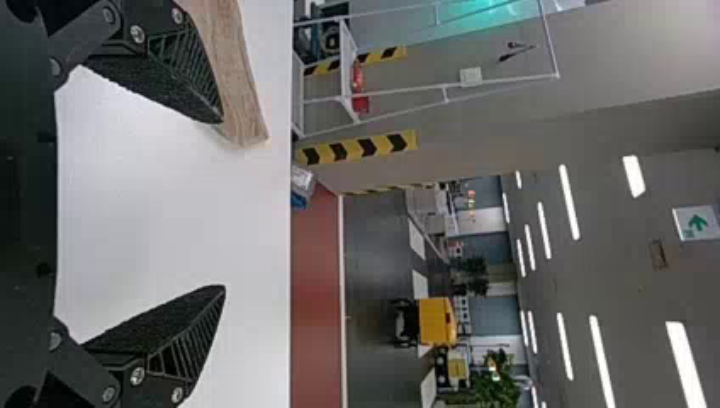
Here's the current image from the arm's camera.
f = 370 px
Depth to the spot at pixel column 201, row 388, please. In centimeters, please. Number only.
32.5
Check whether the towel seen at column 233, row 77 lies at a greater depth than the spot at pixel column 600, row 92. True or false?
false
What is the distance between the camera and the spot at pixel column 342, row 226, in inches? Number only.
127.2
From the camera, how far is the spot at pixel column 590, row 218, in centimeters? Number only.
511.2
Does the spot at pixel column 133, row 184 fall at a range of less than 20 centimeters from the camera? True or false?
false
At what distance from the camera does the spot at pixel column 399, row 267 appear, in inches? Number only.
222.5
